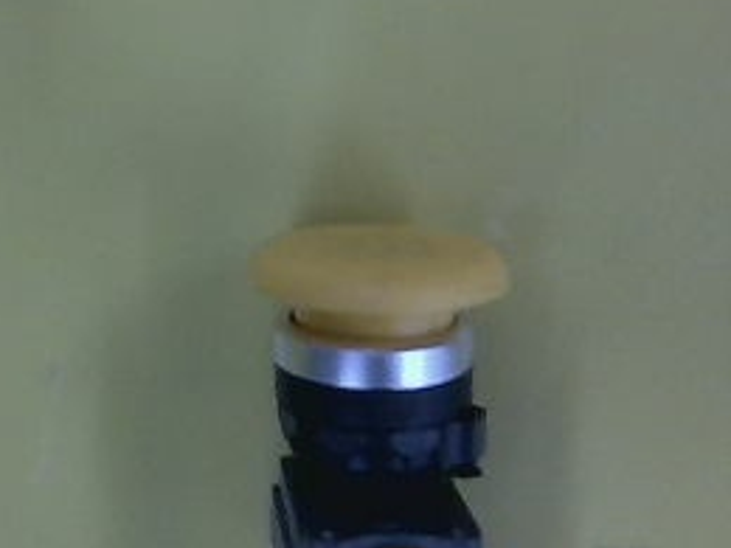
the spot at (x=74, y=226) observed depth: 8.1 in
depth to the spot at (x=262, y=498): 8.7 in
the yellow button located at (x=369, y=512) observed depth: 7.3 in
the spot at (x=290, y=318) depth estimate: 7.5 in
